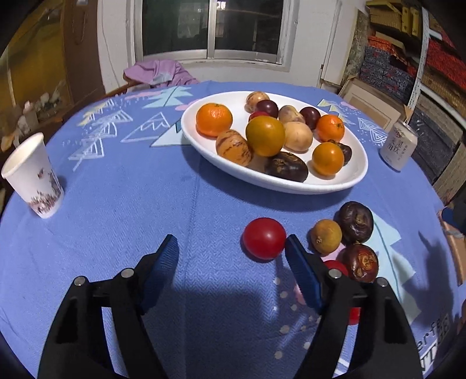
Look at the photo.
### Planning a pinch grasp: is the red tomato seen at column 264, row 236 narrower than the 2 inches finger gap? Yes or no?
Yes.

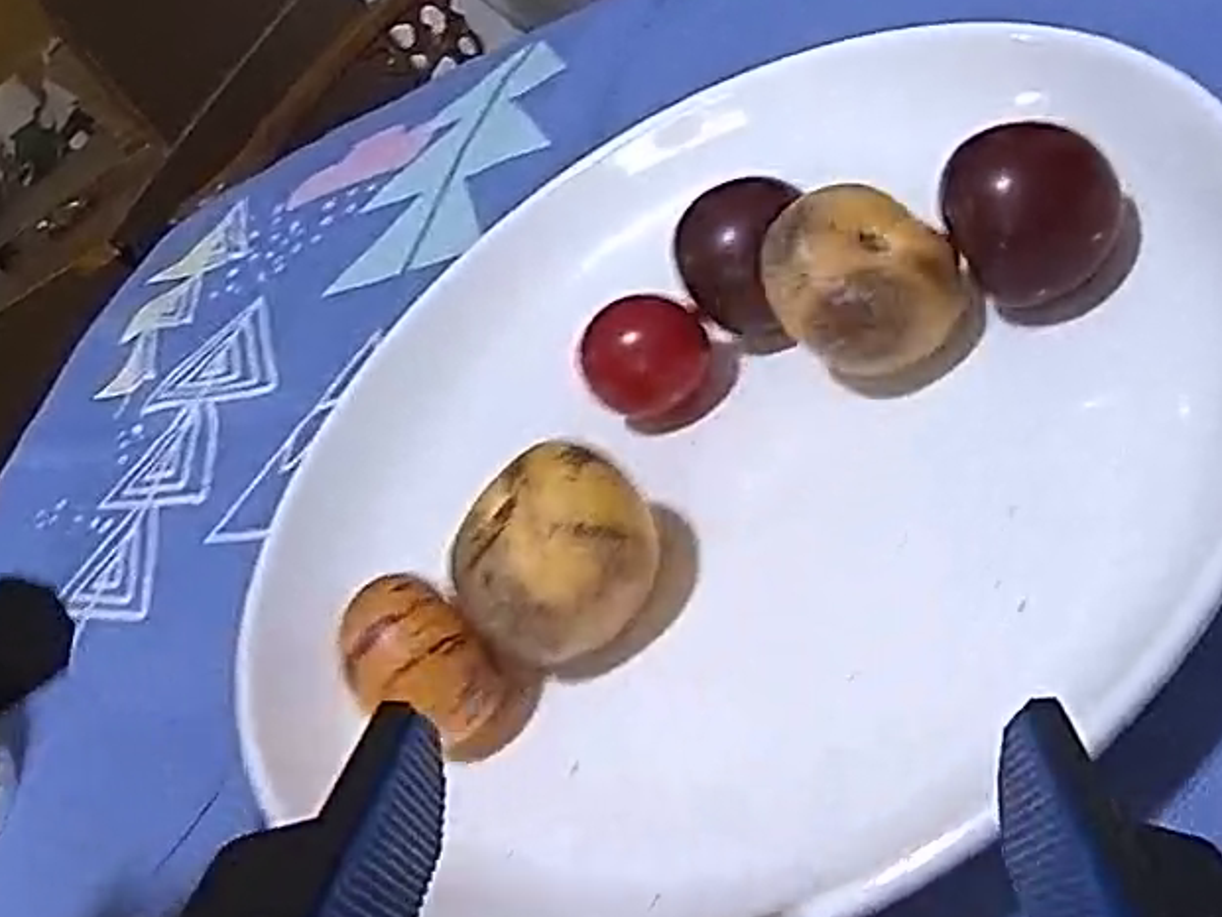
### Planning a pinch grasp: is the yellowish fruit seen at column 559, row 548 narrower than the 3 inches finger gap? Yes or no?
Yes.

